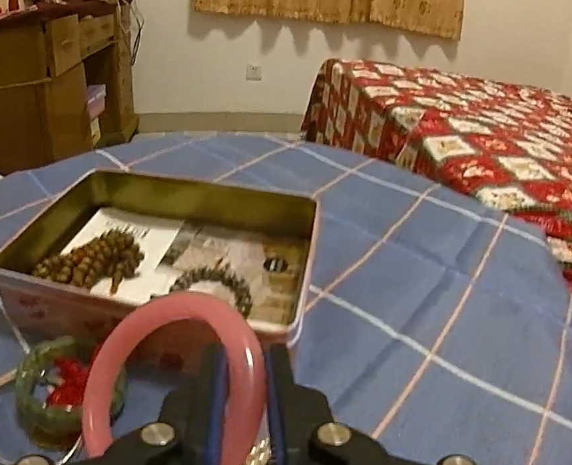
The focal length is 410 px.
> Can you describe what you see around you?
I'm looking over a surface covered in blue checked cloth, with an open rectangular container holding beaded items and a pink ring-shaped object close to my gripper. Behind it are a red and white patterned cover over a large piece of furniture, wooden furniture on the left, and a pale wall with a yellowish curtain along the top.
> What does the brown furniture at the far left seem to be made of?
Wood
> Which one is more distant from the lens: the point at column 295, row 92 or the point at column 51, row 55?
The point at column 295, row 92 lies farther out.
> Where along the depth axis is the point at column 444, row 289, counting from the camera?
The camera is 299 millimetres from the point at column 444, row 289.
> The open tin box at column 146, row 184 — depth?
It's roughly 330 millimetres from the lens.
> Tell me how far into the scene the point at column 507, row 413 sits, measured from the camera.
Approximately 201 millimetres.
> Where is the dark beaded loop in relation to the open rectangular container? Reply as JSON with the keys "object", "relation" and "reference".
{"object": "dark beaded loop", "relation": "in", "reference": "open rectangular container"}
